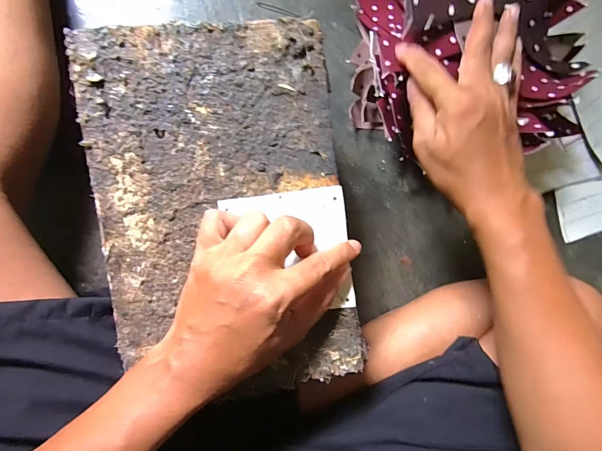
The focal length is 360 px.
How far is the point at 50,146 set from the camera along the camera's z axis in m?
0.402

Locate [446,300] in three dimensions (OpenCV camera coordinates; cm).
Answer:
(16.6, 8.5, 40.2)

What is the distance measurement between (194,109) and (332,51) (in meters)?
0.251

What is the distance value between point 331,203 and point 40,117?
31.8 centimetres

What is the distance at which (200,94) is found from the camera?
0.283 metres

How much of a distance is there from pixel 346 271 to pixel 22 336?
26.8cm

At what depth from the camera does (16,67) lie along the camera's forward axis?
0.345 m

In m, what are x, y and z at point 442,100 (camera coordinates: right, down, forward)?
(0.118, -0.103, 0.292)

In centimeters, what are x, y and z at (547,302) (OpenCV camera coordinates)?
(18.4, 5.8, 26.3)

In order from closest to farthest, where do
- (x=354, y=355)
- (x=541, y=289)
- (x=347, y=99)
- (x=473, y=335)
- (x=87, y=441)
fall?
(x=87, y=441), (x=541, y=289), (x=354, y=355), (x=473, y=335), (x=347, y=99)

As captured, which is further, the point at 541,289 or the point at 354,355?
the point at 354,355

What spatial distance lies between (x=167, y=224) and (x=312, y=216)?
0.381 feet

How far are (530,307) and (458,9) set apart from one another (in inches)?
11.14

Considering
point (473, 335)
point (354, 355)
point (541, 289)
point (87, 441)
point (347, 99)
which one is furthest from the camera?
point (347, 99)

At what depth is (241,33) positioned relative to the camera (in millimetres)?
285

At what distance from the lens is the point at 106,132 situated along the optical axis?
279 mm

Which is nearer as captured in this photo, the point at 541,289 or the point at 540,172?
the point at 541,289

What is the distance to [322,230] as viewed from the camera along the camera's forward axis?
0.293 metres

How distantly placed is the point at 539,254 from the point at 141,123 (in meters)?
0.325

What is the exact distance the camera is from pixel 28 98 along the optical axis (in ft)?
1.160

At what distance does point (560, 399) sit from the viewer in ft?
0.830

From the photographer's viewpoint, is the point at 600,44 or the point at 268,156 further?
the point at 600,44

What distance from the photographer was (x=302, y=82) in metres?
0.290
